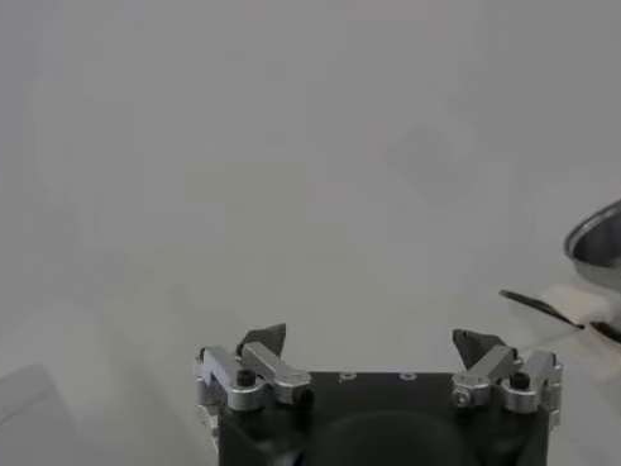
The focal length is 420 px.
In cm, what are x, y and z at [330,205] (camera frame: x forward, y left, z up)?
(67.2, -3.4, 4.4)

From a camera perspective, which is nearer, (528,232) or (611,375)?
(611,375)

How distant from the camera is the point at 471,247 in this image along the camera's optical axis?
2.126ft

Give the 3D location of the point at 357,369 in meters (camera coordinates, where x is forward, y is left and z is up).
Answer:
(0.707, -0.081, -0.233)

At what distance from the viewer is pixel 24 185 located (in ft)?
2.454

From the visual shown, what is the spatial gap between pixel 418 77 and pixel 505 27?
147 mm

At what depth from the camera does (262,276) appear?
0.707 metres

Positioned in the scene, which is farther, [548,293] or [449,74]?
[449,74]

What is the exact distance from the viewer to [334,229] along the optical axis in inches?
26.63

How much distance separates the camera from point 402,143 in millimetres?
641

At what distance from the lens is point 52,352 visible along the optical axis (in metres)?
0.788

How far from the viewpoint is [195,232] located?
2.343 feet

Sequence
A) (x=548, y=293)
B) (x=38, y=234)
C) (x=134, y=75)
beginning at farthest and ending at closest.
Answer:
(x=38, y=234) > (x=134, y=75) > (x=548, y=293)

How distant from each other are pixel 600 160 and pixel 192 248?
2.197 feet

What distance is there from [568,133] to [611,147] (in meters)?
0.071

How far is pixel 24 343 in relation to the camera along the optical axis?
79.3cm

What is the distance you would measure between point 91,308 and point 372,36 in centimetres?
65.7

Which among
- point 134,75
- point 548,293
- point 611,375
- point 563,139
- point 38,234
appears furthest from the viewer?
point 38,234

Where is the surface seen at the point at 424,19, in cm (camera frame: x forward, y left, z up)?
(60.9, -17.1, 31.9)

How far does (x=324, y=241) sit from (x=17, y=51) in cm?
58.8

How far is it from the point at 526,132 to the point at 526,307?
0.919 feet

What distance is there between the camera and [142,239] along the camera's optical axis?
0.731 meters
